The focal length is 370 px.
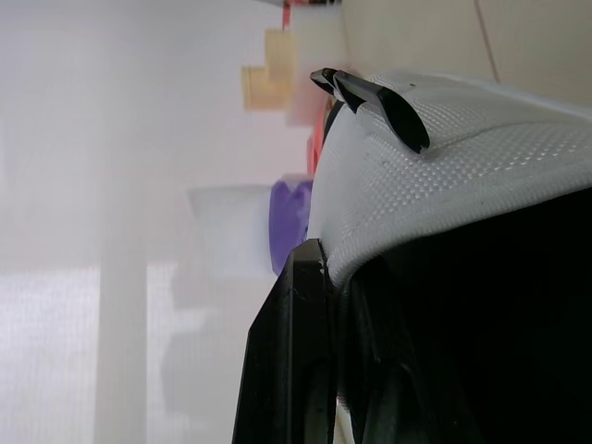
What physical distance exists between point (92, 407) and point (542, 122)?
1.904 feet

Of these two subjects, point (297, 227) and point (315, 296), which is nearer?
point (315, 296)

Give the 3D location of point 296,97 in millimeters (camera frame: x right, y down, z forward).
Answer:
(0, -149, 431)

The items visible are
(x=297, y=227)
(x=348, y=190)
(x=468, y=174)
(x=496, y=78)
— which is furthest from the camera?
(x=297, y=227)

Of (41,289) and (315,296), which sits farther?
(41,289)

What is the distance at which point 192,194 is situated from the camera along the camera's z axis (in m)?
0.41

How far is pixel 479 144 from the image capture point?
68mm

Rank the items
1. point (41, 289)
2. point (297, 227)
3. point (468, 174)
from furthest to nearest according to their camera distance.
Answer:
1. point (41, 289)
2. point (297, 227)
3. point (468, 174)

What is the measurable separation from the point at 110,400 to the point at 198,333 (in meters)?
0.14

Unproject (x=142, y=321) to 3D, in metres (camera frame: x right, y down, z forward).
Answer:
(-0.212, 0.137, 0.502)

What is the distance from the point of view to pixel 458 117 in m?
0.08

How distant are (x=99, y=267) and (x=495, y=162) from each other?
0.55 m

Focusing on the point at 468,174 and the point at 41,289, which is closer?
the point at 468,174

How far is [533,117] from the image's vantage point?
76 millimetres

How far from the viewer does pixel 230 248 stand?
413 mm

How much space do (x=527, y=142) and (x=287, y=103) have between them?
40.9 centimetres

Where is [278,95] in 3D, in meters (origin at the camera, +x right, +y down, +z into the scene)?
(-0.021, -0.155, 0.444)

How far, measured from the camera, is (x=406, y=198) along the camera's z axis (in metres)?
0.07

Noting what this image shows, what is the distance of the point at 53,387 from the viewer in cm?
47.5

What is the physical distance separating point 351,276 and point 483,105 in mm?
52

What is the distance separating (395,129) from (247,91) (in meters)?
0.41

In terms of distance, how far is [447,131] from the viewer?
7.5cm

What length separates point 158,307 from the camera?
508mm
